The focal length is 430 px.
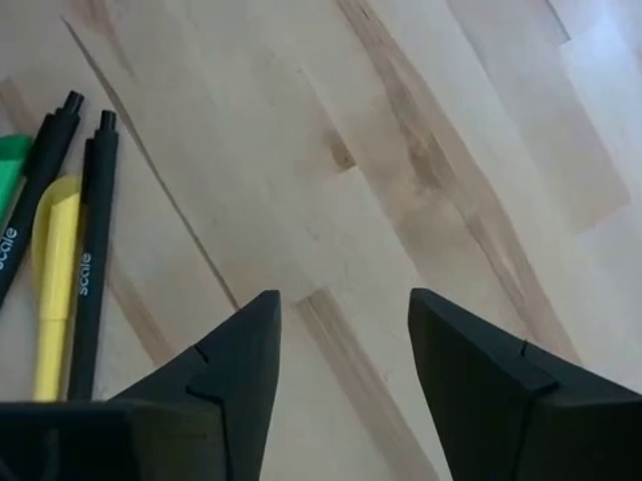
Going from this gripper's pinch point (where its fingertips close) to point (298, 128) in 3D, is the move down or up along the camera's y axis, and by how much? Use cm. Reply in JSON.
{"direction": "up", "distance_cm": 7.3}

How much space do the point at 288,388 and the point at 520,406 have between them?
160 mm

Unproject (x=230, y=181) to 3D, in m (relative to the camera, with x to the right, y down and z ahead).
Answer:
(-0.043, -0.028, 0.208)

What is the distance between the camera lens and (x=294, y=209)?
0.214 metres

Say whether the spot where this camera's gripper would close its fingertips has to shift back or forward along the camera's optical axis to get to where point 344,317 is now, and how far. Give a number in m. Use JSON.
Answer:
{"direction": "forward", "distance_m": 0.107}

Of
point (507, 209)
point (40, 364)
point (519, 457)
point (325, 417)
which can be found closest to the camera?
point (519, 457)

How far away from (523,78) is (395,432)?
0.656 ft

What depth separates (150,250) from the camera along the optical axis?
0.658ft

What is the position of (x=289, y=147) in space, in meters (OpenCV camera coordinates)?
(-0.016, -0.046, 0.214)

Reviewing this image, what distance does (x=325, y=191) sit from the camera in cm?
21.7

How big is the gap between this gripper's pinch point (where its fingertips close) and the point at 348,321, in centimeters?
10.9

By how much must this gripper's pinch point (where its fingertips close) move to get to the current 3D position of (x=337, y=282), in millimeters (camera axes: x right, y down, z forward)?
(-1, 2, 107)

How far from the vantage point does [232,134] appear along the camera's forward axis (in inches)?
8.24

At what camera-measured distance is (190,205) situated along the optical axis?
20.5 cm

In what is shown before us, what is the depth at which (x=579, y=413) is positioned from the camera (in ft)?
0.173

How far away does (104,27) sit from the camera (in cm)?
20.0

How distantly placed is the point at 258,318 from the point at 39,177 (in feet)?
0.507

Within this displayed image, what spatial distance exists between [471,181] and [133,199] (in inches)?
6.66

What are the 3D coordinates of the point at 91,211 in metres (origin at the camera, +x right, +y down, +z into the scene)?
(-0.101, -0.013, 0.190)

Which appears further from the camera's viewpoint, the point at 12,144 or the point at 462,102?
the point at 462,102

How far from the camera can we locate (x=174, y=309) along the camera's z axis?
0.202m

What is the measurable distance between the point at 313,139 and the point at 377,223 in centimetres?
5.3

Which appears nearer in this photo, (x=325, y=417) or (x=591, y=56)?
(x=325, y=417)

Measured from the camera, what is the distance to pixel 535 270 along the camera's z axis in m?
0.236

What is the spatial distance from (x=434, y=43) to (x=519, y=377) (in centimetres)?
20.9

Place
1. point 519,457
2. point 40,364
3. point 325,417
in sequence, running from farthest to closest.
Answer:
point 325,417, point 40,364, point 519,457
